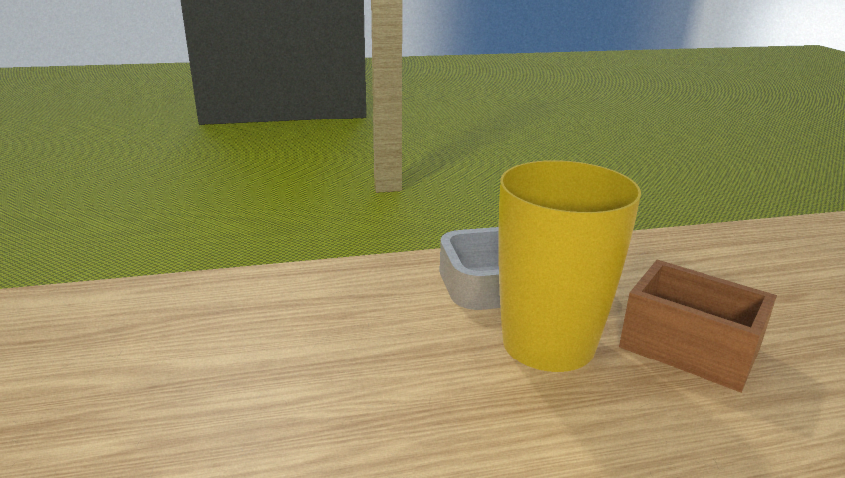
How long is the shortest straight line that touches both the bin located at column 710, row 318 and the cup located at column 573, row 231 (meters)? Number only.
0.011

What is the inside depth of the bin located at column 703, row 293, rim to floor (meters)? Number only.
0.037

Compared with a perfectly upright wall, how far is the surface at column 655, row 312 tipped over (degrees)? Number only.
0

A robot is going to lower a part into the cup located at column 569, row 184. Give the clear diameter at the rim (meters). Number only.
0.079

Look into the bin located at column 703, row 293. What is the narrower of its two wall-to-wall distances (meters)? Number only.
0.044

